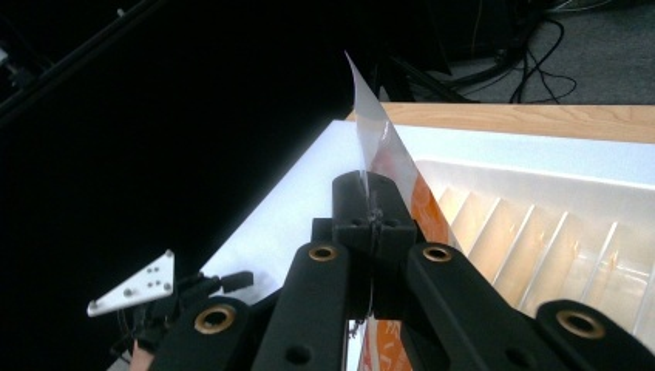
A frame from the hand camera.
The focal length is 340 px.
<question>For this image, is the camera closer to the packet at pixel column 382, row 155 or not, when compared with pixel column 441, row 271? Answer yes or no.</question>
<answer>no</answer>
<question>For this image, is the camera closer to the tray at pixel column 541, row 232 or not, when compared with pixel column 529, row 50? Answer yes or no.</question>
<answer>yes</answer>
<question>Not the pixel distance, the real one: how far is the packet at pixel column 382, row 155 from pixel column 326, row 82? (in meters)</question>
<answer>About 1.319 m.</answer>
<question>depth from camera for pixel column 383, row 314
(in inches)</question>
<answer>Its depth is about 3.3 in.</answer>
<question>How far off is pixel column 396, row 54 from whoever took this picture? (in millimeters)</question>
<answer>The camera is 1571 mm from pixel column 396, row 54.</answer>
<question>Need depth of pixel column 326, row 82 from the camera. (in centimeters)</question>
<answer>I'd estimate 137.8 cm.</answer>
